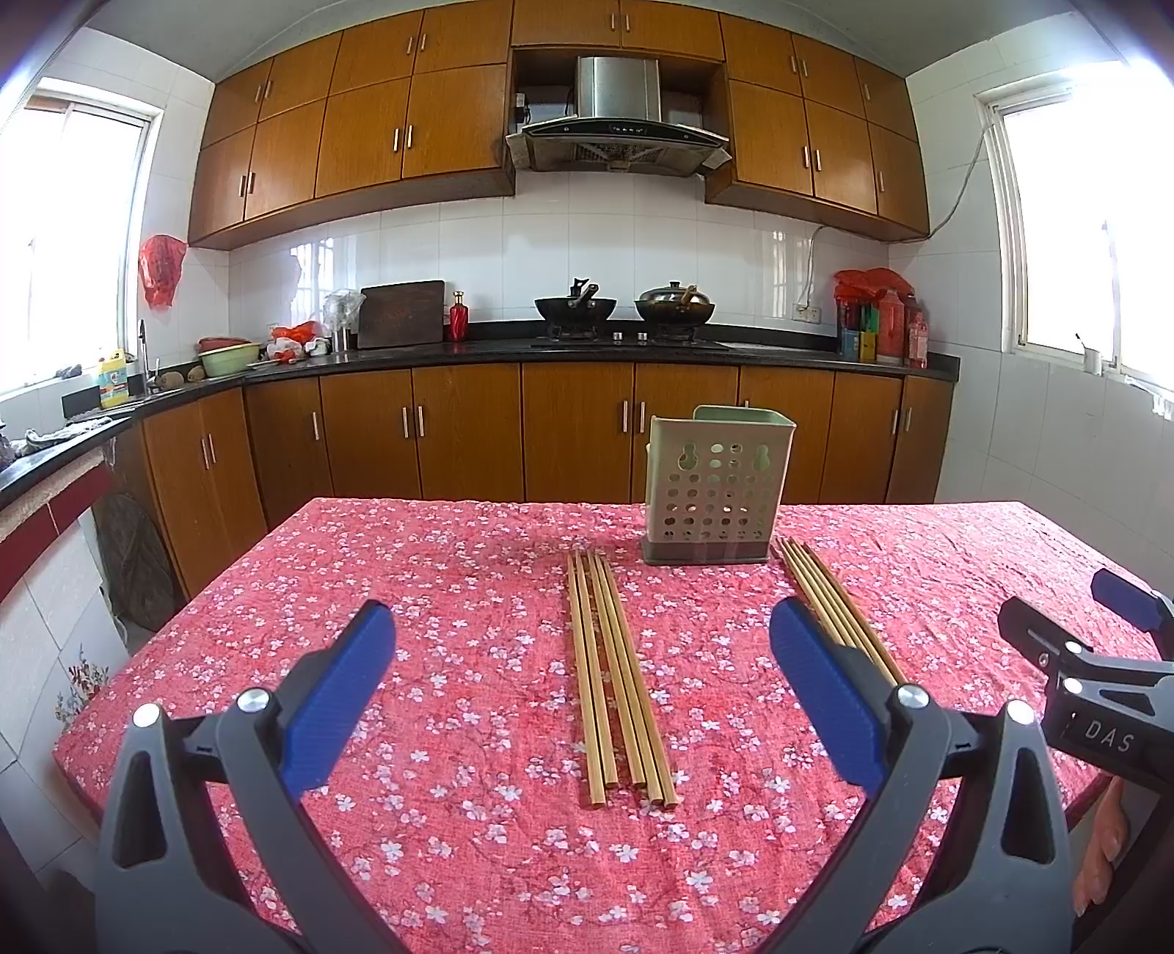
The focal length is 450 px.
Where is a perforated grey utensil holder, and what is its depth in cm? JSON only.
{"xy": [719, 465], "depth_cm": 38.8}
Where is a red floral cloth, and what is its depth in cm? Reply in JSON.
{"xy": [450, 806], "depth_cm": 17.8}
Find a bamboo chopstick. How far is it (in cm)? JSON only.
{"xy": [572, 581], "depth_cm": 38.7}
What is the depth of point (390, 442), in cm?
149.7
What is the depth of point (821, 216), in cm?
167.3
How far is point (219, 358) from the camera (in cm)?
152.3
